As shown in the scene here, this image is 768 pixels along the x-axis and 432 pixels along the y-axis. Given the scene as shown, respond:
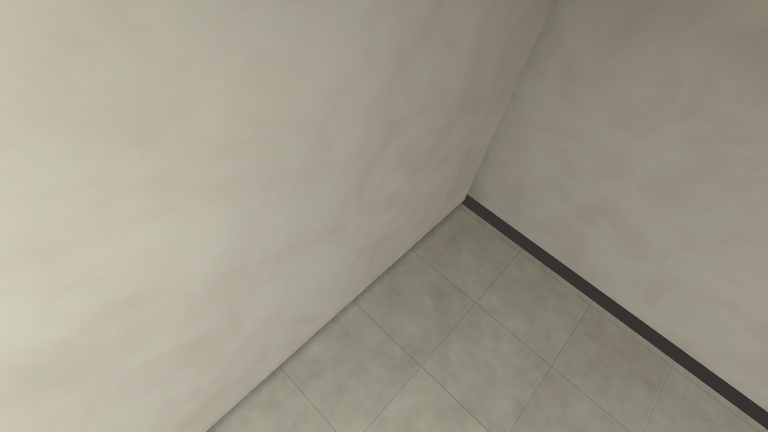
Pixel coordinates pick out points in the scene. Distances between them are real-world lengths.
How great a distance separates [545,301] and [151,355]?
2433 millimetres

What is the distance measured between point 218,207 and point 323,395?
62.04 inches

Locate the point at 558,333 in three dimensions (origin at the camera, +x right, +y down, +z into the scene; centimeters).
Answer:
(117.8, 79.3, 264.5)

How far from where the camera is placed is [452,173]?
2532 millimetres

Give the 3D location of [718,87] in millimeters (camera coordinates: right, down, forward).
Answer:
(1523, -585, 1785)

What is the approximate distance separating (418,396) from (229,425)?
3.442ft

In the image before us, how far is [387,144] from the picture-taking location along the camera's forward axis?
5.214ft

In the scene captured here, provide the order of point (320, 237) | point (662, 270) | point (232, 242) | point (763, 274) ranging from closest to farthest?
point (232, 242)
point (320, 237)
point (763, 274)
point (662, 270)

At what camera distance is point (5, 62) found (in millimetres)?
551

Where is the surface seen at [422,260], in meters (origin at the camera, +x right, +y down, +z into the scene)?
(0.281, 0.325, 2.861)

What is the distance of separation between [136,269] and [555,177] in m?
2.45

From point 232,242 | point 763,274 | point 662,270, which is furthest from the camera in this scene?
point 662,270

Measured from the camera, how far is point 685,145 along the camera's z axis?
2002mm

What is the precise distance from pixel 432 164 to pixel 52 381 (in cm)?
174.0

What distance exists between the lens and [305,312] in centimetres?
208.0

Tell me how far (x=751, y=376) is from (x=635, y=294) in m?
0.77

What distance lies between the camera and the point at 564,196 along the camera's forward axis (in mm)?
2662

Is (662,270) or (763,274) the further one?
(662,270)

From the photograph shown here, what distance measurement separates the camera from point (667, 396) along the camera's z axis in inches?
97.52

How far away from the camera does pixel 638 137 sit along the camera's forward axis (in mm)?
2135

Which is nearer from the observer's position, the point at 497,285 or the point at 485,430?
the point at 485,430

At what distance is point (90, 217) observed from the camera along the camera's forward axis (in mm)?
797
